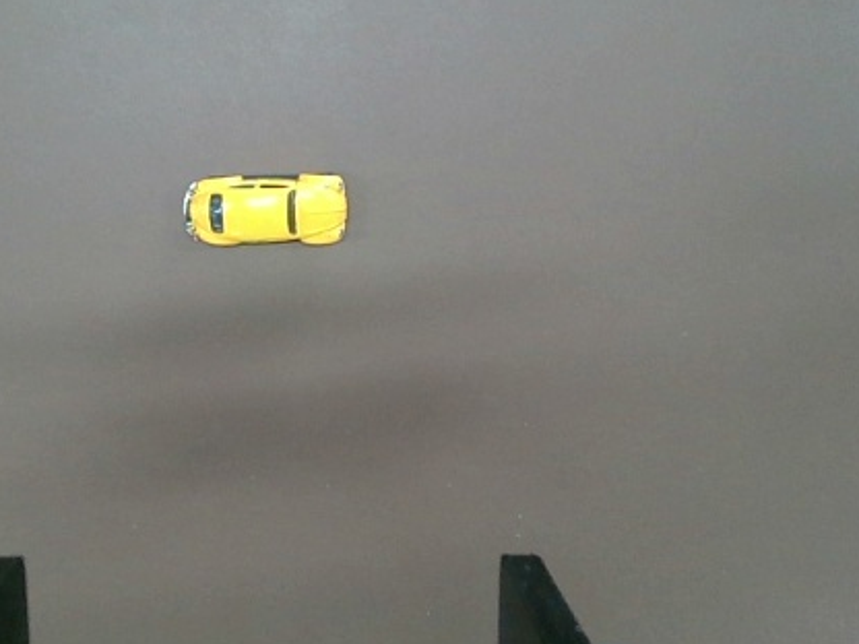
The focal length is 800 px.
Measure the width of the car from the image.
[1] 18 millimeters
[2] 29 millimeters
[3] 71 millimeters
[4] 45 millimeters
[4]
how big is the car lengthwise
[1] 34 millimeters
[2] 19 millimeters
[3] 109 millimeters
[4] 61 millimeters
[3]
